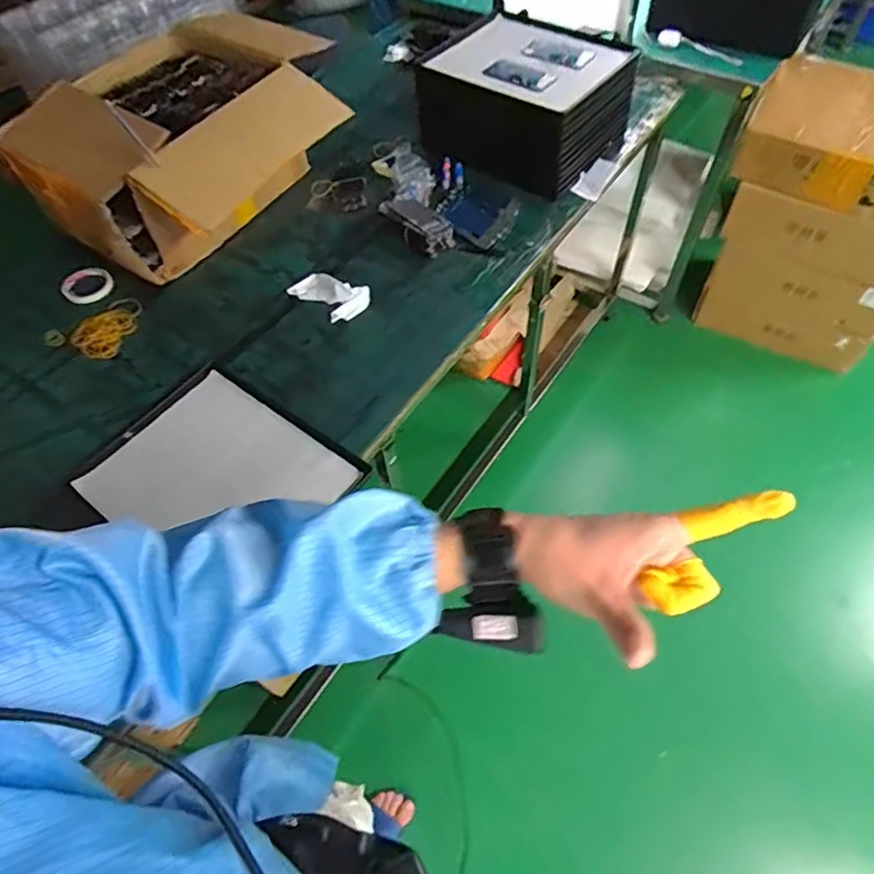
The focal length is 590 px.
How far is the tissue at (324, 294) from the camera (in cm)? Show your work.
Opposite edges: (289, 287), (365, 310)
Actual size: about 14.7 cm
Apparent size = sqrt((365 - 289)^2 + (310 - 287)^2) = 79 px
Distance = focal length * actual size / apparent size = 590 * 14.7 / 79 = 109.8 cm
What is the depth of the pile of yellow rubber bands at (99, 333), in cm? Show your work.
Opposite edges: (124, 307), (86, 357)
Actual size: about 11.4 cm
Apparent size = sqrt((124 - 86)^2 + (357 - 307)^2) = 63 px
Distance = focal length * actual size / apparent size = 590 * 11.4 / 63 = 106.8 cm
